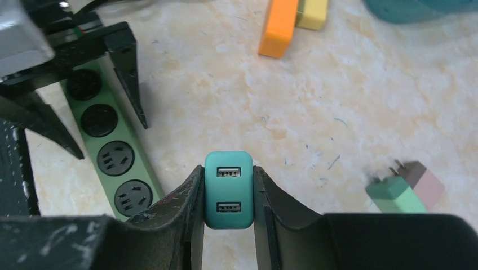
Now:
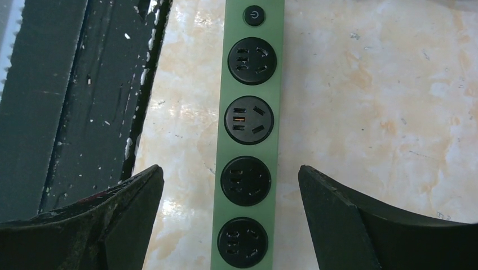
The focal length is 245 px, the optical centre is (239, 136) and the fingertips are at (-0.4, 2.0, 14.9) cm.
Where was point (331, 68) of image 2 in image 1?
[150, 67]
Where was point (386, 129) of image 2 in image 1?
[203, 85]
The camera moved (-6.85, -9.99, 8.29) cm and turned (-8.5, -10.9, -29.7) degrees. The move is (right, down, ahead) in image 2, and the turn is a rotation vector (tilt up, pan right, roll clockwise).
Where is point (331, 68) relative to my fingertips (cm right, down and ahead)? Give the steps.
Same point in image 1: (150, 67)
Lens distortion: small
Corrected for the turn = (150, 67) rotated by (8.5, 10.9, 29.7) degrees = (250, 5)
Shift in x = 250 - 331 = -81 px
Pixels from centre = 250 - 239 = 11 px
Depth = (focal length * move right - pixels from centre * move ahead) / shift = (245 * (-6.85) - 11 * 8.29) / (-81) = (-1678.25 - 91.19) / (-81) = -1769.44 / (-81) = 21.8 cm
Right of the camera = (x - centre x) * depth / focal length = (331 - 239) * 21.8 / 245 = 8.2 cm
Down from the camera = (y - centre y) * depth / focal length = (68 - 136) * 21.8 / 245 = -6.1 cm
From the fingertips = (right, down, depth) - fingertips = (8.2, -6.1, 21.8) - (-0.4, 2.0, 14.9) = (8.6, -8.1, 6.9) cm
Would closing now pinch that exact spot? no
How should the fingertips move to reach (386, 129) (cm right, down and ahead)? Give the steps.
Same point in image 1: (203, 85)
Lens distortion: small
Corrected for the turn = (203, 85) rotated by (8.5, 10.9, 29.7) degrees = (288, 47)
Shift in x = 288 - 386 = -98 px
Pixels from centre = 288 - 239 = 49 px
Depth = (focal length * move right - pixels from centre * move ahead) / shift = (245 * (-6.85) - 49 * 8.29) / (-98) = (-1678.25 - 406.21) / (-98) = -2084.46 / (-98) = 21.3 cm
Right of the camera ~ 13.0 cm
Down from the camera ~ -0.6 cm
From the fingertips = (right, down, depth) - fingertips = (13.0, -0.6, 21.3) - (-0.4, 2.0, 14.9) = (13.4, -2.6, 6.4) cm
Would closing now pinch that exact spot? no
